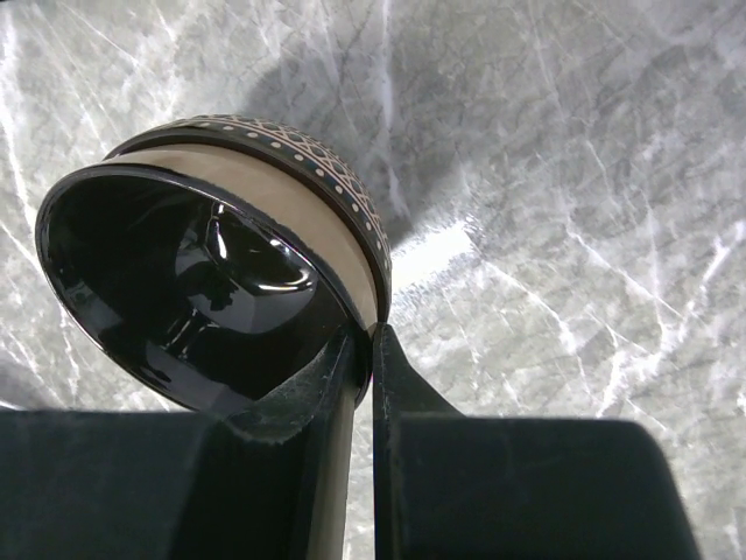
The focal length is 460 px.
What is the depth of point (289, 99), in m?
0.189
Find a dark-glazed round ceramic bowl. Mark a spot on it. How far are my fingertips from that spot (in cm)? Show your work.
Where the fingertips would meet: at (365, 334), depth ≈ 14.9 cm
Dark-glazed round ceramic bowl: at (211, 253), depth ≈ 18.2 cm
Ahead = object depth − fingertip depth = 18.2 − 14.9 = 3.3 cm
Right of the fingertips ≈ -6.2 cm
Down from the fingertips ≈ -2.8 cm
Total distance = √(ahead² + right² + down²) = √(3.3² + (-6.2)² + (-2.8)²) = 7.6 cm
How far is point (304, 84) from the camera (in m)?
0.184
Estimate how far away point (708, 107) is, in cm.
15.4
